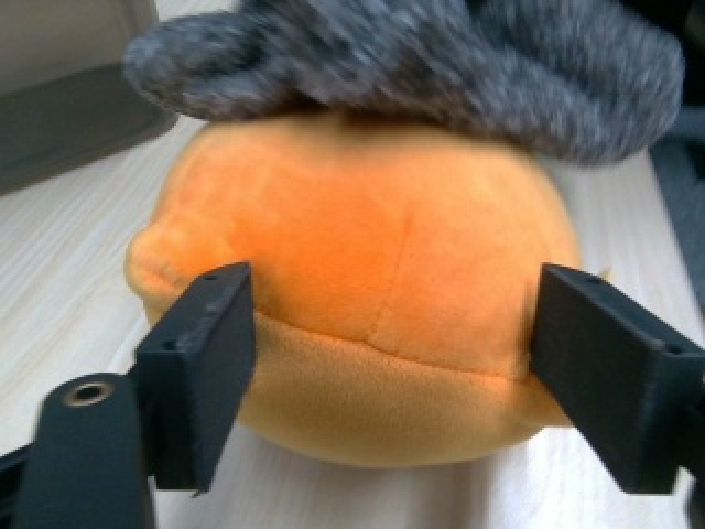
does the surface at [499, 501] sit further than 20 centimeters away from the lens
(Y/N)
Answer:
N
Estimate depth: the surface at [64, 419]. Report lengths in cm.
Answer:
5.6 centimeters
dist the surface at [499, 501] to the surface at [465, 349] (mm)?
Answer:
89 millimeters
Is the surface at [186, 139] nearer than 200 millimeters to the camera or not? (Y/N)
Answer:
N
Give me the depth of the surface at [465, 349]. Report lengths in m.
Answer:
0.090 meters
